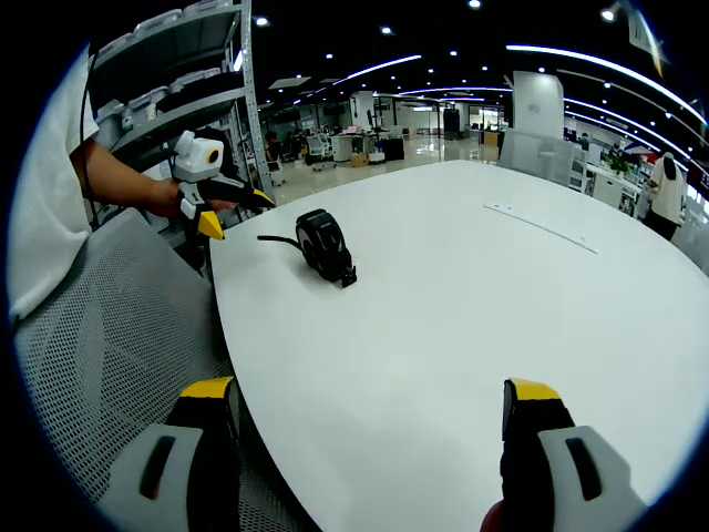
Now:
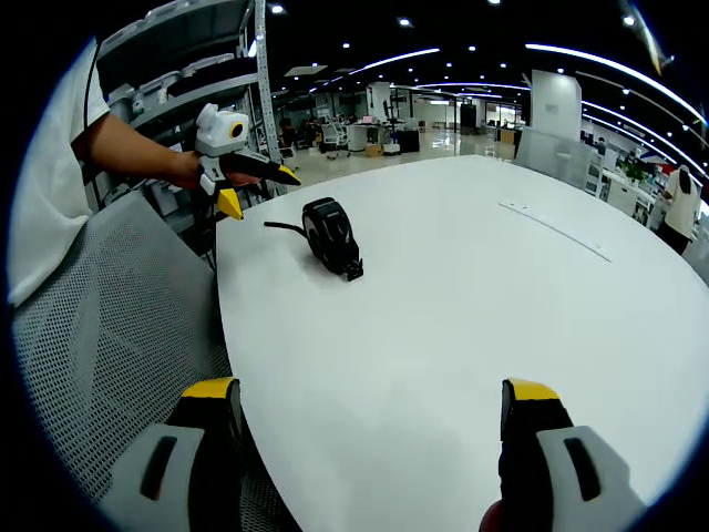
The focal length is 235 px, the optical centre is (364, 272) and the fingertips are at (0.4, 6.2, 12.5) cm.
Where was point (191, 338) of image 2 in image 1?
[194, 349]
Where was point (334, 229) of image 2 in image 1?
[327, 239]
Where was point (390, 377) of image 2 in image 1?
[388, 380]
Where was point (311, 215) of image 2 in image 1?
[305, 227]
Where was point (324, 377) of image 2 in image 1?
[325, 378]
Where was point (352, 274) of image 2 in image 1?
[347, 280]
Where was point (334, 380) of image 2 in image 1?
[335, 380]
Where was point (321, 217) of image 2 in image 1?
[315, 228]
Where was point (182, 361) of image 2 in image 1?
[187, 372]
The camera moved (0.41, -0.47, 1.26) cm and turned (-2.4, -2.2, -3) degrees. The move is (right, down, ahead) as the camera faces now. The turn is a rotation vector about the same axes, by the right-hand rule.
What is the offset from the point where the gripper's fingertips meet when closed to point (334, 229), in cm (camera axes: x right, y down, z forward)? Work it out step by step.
In image 1: (327, 239)
Lens distortion: small
Corrected for the turn = (327, 239) rotated by (2.4, 2.2, 3) degrees = (338, 227)
Disparity in x = 338 − 334 = 4 px, too small to triangulate
Estimated depth ≈ 28.0 cm
Right of the camera = (x − centre x) × depth / focal length = (334 − 364) × 28.0 / 235 = -3.6 cm
Down from the camera = (y − centre y) × depth / focal length = (229 − 272) × 28.0 / 235 = -5.1 cm
From the fingertips = (right, down, depth) − fingertips = (-3.6, -5.1, 28.0) − (0.4, 6.2, 12.5) = (-4.0, -11.3, 15.5) cm
If I closed now, would that point be between the fingertips? no
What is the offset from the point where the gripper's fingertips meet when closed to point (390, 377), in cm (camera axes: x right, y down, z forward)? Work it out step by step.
In image 1: (388, 380)
Lens distortion: small
Corrected for the turn = (388, 380) rotated by (2.4, 2.2, 3) degrees = (391, 370)
Disparity in y = 370 − 377 = -7 px, too small to triangulate
Estimated depth ≈ 18.8 cm
Right of the camera ≈ 2.2 cm
Down from the camera ≈ 9.0 cm
From the fingertips = (right, down, depth) − fingertips = (2.2, 9.0, 18.8) − (0.4, 6.2, 12.5) = (1.8, 2.8, 6.3) cm
If I closed now, would that point be between the fingertips? no
